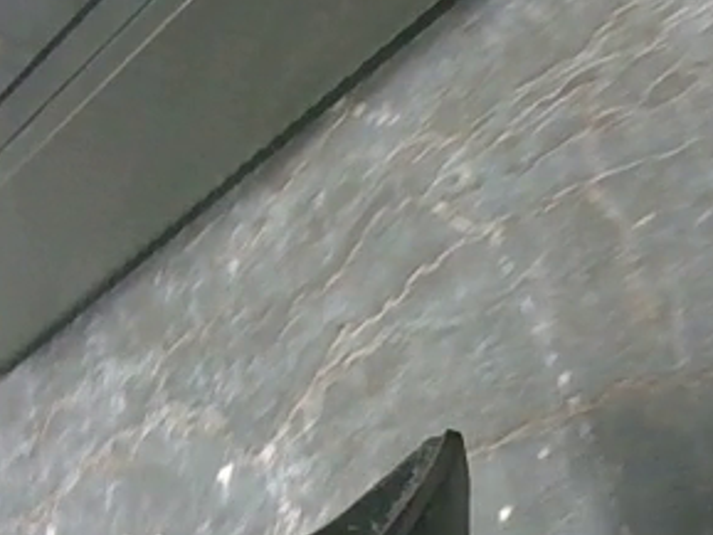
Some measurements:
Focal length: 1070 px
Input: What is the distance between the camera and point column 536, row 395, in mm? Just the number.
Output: 175
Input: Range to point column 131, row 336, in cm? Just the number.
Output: 25.9
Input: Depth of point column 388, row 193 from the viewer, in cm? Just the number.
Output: 20.8
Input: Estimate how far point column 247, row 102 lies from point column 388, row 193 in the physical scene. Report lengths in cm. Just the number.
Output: 3.0
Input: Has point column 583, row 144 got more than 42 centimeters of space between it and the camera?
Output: no
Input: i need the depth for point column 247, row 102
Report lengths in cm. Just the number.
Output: 20.5
